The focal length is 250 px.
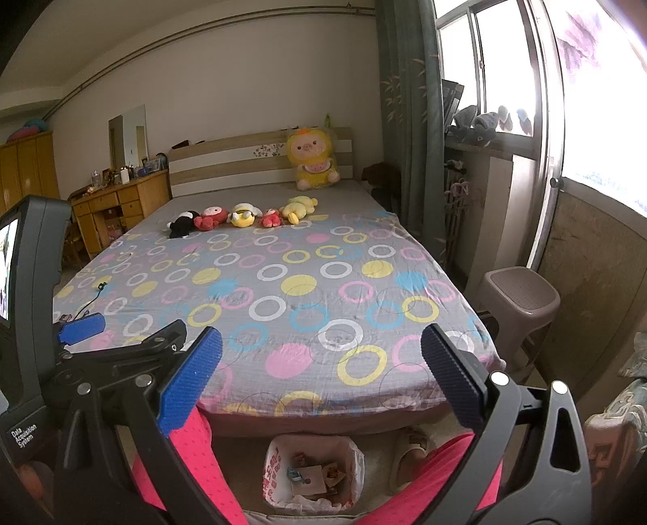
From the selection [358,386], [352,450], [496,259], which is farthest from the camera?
[496,259]

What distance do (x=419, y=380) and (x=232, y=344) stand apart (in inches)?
16.97

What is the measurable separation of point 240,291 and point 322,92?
198.1cm

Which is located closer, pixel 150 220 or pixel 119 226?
pixel 150 220

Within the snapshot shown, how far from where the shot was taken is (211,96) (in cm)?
179.9

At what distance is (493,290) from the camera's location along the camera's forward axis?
68.4cm

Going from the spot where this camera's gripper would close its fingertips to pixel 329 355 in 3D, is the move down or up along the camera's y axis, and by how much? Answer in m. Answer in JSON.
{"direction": "down", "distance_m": 0.173}

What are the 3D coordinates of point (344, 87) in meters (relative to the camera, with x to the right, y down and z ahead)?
(0.184, -1.567, 1.856)

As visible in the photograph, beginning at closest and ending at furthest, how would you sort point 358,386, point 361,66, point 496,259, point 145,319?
point 358,386 → point 145,319 → point 496,259 → point 361,66

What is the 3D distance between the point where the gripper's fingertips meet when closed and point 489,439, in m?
0.098

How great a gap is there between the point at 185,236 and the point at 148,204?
3.554 ft

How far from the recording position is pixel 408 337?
21.40 inches

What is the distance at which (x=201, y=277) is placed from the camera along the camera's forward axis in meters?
0.829

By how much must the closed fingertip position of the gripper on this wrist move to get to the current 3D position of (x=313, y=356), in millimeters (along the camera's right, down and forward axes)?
(-24, 174, 387)

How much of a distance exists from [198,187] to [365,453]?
242.0 centimetres

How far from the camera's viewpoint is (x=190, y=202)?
1.882m

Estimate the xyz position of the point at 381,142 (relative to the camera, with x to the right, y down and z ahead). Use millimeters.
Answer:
(537, -1100, 2103)

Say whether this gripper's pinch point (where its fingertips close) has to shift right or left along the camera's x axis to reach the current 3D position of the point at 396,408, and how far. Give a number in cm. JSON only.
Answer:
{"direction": "right", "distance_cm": 14.6}

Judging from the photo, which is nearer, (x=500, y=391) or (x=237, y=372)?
(x=500, y=391)

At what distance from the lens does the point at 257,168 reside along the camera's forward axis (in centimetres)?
209.8

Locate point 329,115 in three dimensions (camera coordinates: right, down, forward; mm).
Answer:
(45, -1304, 1983)

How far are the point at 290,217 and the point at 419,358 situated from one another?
93.8cm

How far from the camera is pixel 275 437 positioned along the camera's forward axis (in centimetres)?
52.7

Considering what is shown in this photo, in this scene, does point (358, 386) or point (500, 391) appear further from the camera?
point (358, 386)

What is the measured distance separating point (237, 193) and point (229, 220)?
768mm

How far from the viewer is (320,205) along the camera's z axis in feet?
4.964

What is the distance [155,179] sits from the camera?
1.858m
